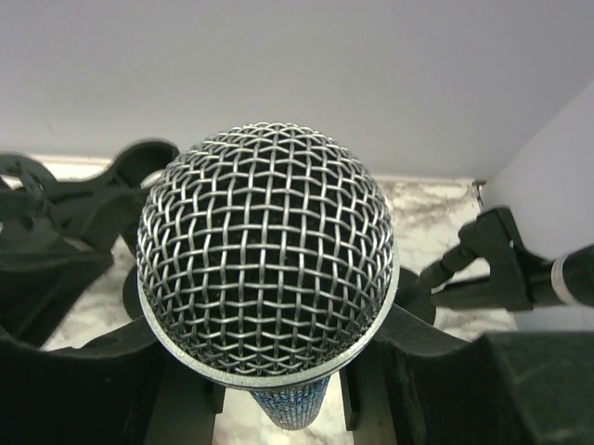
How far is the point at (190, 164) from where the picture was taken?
About 69 mm.
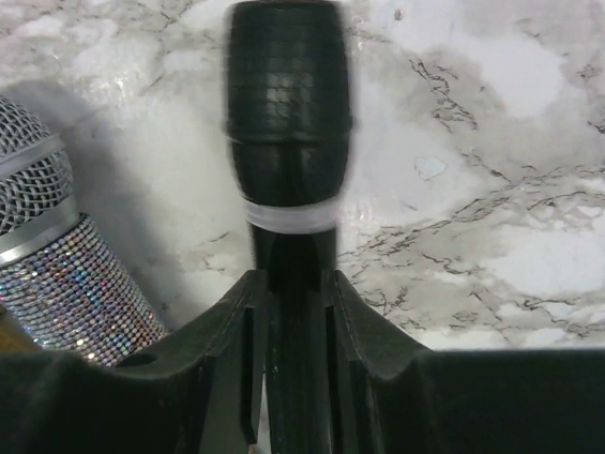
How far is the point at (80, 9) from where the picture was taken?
About 147 mm.
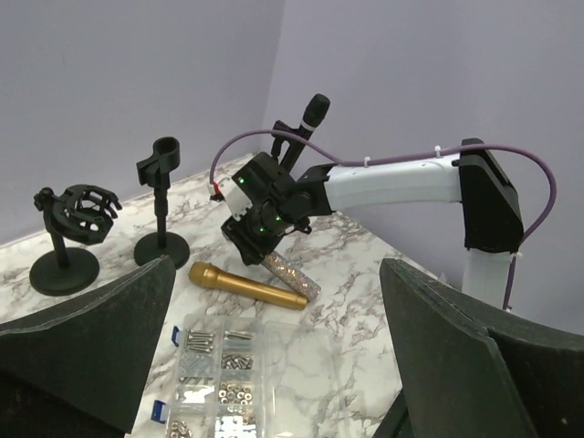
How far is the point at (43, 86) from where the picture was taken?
About 591 mm.
